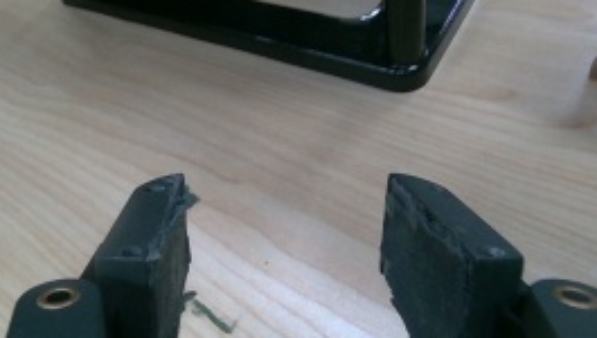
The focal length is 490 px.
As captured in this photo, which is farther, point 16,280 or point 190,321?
point 16,280

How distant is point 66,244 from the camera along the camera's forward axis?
8.74 inches

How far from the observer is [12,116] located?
282 millimetres

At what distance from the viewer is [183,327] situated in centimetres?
19.0

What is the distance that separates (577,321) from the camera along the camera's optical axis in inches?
2.55

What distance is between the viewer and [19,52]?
318 millimetres

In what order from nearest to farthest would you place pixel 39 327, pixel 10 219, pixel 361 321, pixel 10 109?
pixel 39 327, pixel 361 321, pixel 10 219, pixel 10 109

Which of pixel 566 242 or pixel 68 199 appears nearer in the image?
pixel 566 242

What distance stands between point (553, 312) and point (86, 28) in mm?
326

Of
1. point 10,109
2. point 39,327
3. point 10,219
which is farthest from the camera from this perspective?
point 10,109

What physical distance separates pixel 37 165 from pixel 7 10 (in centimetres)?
17.1

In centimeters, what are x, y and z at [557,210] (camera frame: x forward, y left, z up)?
(19.3, -9.6, -1.6)

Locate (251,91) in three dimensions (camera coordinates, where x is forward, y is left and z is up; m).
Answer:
(0.257, 0.025, 0.041)

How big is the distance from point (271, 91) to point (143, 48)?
0.10m

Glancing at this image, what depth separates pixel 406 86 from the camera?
0.23 meters

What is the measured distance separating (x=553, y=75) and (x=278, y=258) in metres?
0.15

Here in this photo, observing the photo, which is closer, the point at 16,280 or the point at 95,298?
the point at 95,298

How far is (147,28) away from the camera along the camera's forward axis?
0.999 ft

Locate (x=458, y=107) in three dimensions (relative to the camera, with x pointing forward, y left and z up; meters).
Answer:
(0.228, -0.071, 0.027)

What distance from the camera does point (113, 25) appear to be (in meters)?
0.31

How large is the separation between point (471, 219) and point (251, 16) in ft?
0.71

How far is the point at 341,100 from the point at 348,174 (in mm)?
44

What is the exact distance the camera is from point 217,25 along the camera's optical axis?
0.28 m
